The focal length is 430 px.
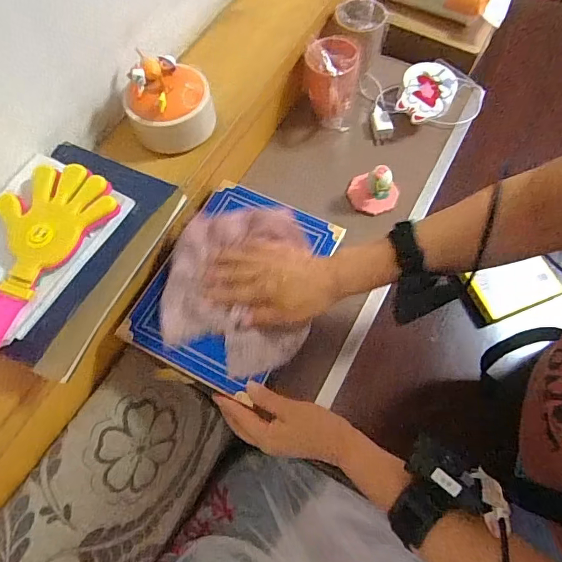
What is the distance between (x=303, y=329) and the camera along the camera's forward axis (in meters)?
0.525

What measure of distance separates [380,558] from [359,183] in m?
0.629

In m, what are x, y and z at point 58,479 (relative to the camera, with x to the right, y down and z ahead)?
(-0.274, 0.244, 0.531)

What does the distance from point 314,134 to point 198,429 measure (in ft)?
1.754

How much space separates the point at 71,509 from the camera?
530 mm

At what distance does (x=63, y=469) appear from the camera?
53.6cm

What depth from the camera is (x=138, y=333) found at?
53.6 centimetres

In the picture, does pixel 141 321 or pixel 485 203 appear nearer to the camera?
pixel 485 203

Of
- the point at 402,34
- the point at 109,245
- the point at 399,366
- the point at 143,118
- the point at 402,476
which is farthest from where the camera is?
the point at 402,34

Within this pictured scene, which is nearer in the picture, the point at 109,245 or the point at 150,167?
the point at 109,245

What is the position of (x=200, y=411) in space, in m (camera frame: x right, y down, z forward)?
(-0.121, 0.197, 0.651)

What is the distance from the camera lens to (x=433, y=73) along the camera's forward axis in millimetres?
775

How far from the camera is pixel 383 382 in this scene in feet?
2.278

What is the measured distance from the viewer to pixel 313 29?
2.341ft

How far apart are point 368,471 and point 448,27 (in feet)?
2.869

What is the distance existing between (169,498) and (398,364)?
41.3cm

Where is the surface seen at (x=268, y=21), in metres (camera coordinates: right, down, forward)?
(-0.021, -0.429, 0.707)

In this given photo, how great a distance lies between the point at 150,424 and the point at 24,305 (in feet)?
0.798

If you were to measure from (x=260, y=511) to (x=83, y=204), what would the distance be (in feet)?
1.920

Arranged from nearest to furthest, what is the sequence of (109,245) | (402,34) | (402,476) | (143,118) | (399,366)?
(402,476) → (109,245) → (143,118) → (399,366) → (402,34)

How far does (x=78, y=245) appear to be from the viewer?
461 millimetres

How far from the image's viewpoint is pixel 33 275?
448 mm

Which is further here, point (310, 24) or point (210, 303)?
point (310, 24)
